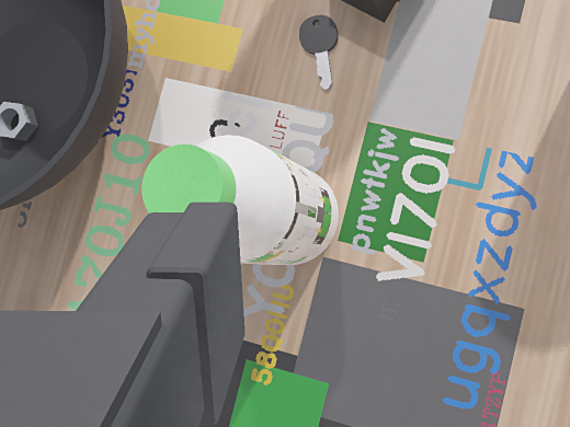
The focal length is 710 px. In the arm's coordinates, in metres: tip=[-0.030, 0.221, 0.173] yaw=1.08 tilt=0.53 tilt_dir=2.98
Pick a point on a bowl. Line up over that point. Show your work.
Bowl: at (10, 49)
Going straight down, the gripper lands at: (479, 273)
Offset right in the image ≈ -0.267 m
Offset up in the image ≈ 0.127 m
Image right, in the arm's axes = (cos(yaw), sin(yaw)) = (cos(1.08), sin(1.08)) = (0.471, 0.882)
Image up, in the arm's axes = (-sin(yaw), cos(yaw)) = (-0.882, 0.471)
Move = offset right * image right + offset up * image up = -0.267 * (0.471, 0.882) + 0.127 * (-0.882, 0.471) = (-0.238, -0.176) m
Target = tip + move = (-0.030, 0.221) + (-0.238, -0.176) = (-0.268, 0.045) m
Distance to move = sqrt((-0.238)^2 + (-0.176)^2) = 0.296 m
Lined up before moving (within 0.02 m)? 0.296 >= 0.02, so no
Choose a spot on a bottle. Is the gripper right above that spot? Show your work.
Bottle: at (260, 189)
Going straight down, the gripper lands at: (479, 273)
Offset right in the image ≈ -0.079 m
Offset up in the image ≈ 0.031 m
Image right, in the arm's axes = (cos(yaw), sin(yaw)) = (cos(1.08), sin(1.08)) = (0.471, 0.882)
Image up, in the arm's axes = (-sin(yaw), cos(yaw)) = (-0.882, 0.471)
Move = offset right * image right + offset up * image up = -0.079 * (0.471, 0.882) + 0.031 * (-0.882, 0.471) = (-0.065, -0.055) m
Target = tip + move = (-0.030, 0.221) + (-0.065, -0.055) = (-0.095, 0.166) m
Distance to move = sqrt((-0.065)^2 + (-0.055)^2) = 0.085 m
Lined up (within 0.02 m)? 0.085 >= 0.02, so no
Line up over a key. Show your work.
Key: at (320, 44)
Going straight down, the gripper lands at: (479, 273)
Offset right in the image ≈ -0.083 m
Offset up in the image ≈ 0.121 m
Image right, in the arm's axes = (cos(yaw), sin(yaw)) = (cos(1.08), sin(1.08)) = (0.471, 0.882)
Image up, in the arm's axes = (-sin(yaw), cos(yaw)) = (-0.882, 0.471)
Move = offset right * image right + offset up * image up = -0.083 * (0.471, 0.882) + 0.121 * (-0.882, 0.471) = (-0.146, -0.016) m
Target = tip + move = (-0.030, 0.221) + (-0.146, -0.016) = (-0.176, 0.205) m
Distance to move = sqrt((-0.146)^2 + (-0.016)^2) = 0.147 m
Lined up before moving (within 0.02 m)? 0.147 >= 0.02, so no
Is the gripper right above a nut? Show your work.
Nut: at (7, 117)
Going straight down, the gripper lands at: (479, 273)
Offset right in the image ≈ -0.262 m
Offset up in the image ≈ 0.085 m
Image right, in the arm's axes = (cos(yaw), sin(yaw)) = (cos(1.08), sin(1.08)) = (0.471, 0.882)
Image up, in the arm's axes = (-sin(yaw), cos(yaw)) = (-0.882, 0.471)
Move = offset right * image right + offset up * image up = -0.262 * (0.471, 0.882) + 0.085 * (-0.882, 0.471) = (-0.198, -0.191) m
Target = tip + move = (-0.030, 0.221) + (-0.198, -0.191) = (-0.228, 0.030) m
Distance to move = sqrt((-0.198)^2 + (-0.191)^2) = 0.275 m
Lined up (within 0.02 m)? 0.275 >= 0.02, so no
